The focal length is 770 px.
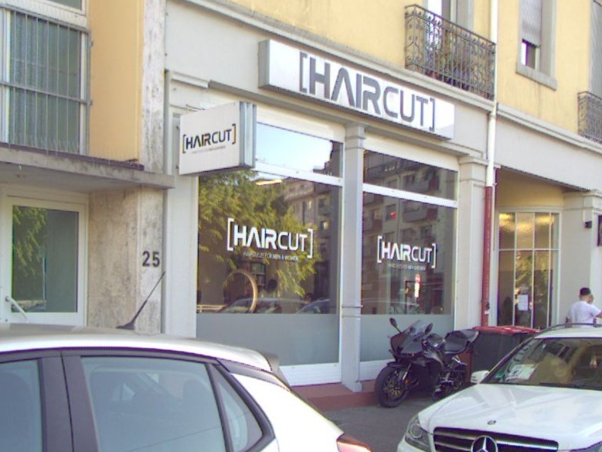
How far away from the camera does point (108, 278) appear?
25.7 feet

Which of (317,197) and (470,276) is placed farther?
(470,276)

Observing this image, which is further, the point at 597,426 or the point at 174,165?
the point at 174,165

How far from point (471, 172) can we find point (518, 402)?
7525mm

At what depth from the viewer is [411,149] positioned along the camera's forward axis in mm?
11748

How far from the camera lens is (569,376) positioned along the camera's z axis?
7291 mm

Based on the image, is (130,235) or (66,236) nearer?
(130,235)

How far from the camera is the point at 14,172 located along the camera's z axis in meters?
7.00

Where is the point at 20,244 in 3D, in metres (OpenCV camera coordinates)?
(-3.46, 0.19, 9.12)

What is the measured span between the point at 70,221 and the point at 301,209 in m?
3.35

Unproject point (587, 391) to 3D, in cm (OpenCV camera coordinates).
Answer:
(200, 114, 574)

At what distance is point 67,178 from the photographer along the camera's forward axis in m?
7.39

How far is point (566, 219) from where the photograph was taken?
16.6 metres

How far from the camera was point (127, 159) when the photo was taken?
23.8ft

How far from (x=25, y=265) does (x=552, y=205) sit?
11114mm

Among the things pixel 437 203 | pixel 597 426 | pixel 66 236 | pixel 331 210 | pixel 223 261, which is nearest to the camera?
pixel 597 426

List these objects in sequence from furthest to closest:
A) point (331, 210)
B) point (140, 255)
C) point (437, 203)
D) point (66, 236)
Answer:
point (437, 203) → point (331, 210) → point (66, 236) → point (140, 255)

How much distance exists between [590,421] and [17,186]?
547 cm

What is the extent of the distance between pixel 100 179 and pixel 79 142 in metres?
0.83

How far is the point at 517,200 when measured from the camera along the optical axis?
16.4 metres

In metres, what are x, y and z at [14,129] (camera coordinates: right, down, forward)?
(-2.86, -0.94, 7.45)

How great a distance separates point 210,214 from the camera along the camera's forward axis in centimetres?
1539

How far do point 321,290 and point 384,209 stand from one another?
5.71 metres
